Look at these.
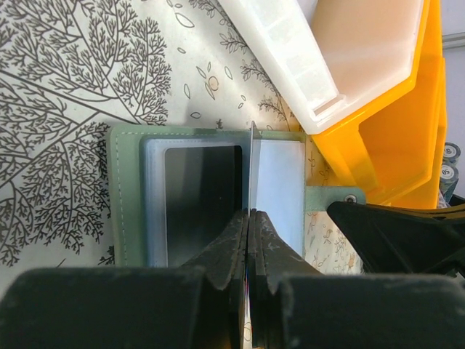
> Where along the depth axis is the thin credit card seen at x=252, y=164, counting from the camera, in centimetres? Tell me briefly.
That's 16.9 cm.
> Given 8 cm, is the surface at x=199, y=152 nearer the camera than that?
Nope.
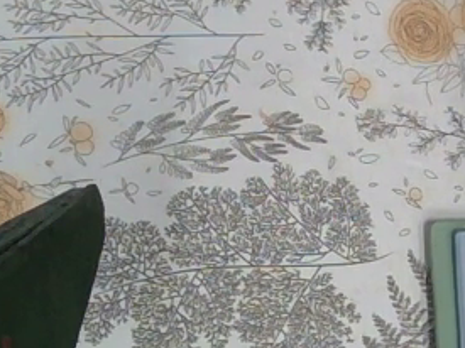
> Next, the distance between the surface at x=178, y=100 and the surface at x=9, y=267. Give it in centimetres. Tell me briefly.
Around 26.7 cm, point to point.
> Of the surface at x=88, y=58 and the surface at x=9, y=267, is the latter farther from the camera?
Nope.
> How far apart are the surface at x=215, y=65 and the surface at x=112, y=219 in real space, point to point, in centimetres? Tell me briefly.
It's about 9.2 cm.
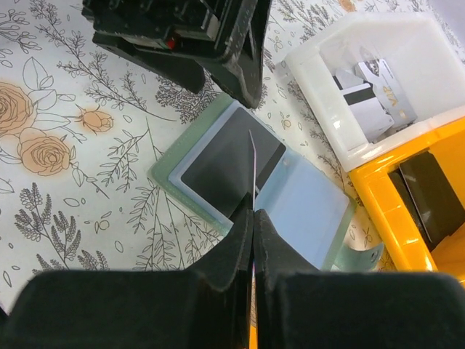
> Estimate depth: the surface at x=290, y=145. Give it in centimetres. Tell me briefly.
Around 28.5 cm.
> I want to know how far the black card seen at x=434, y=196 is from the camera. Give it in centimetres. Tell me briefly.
About 33.0 cm from the camera.
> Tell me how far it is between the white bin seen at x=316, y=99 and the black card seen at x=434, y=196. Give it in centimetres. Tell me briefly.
Roughly 18.3 cm.
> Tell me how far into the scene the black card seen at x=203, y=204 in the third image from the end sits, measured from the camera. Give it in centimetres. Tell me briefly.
Close to 14.9 cm.
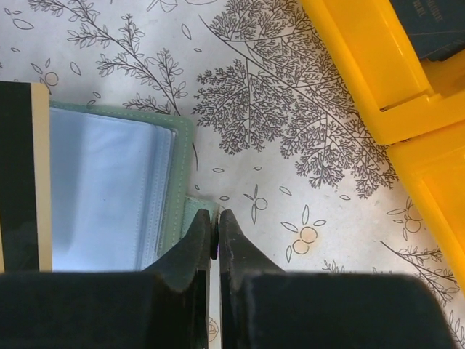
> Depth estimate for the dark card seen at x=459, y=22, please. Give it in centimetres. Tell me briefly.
Maybe 16.5 cm.
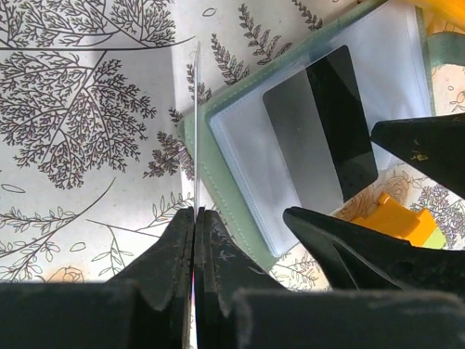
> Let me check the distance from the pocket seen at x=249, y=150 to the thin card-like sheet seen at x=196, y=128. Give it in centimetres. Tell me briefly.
I'd say 3.1 cm.
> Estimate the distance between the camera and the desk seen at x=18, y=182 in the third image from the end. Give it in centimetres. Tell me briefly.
That's 19.3 cm.
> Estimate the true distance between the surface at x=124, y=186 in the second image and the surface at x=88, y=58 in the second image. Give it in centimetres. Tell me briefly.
About 6.6 cm apart.
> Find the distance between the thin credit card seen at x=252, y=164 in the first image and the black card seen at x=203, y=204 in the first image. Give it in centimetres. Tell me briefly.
Roughly 3.8 cm.
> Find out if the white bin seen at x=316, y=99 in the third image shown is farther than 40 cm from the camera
Nope.
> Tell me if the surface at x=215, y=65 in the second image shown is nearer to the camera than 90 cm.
Yep.
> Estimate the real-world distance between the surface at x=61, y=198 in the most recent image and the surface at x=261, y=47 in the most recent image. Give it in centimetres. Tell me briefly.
I get 11.6 cm.
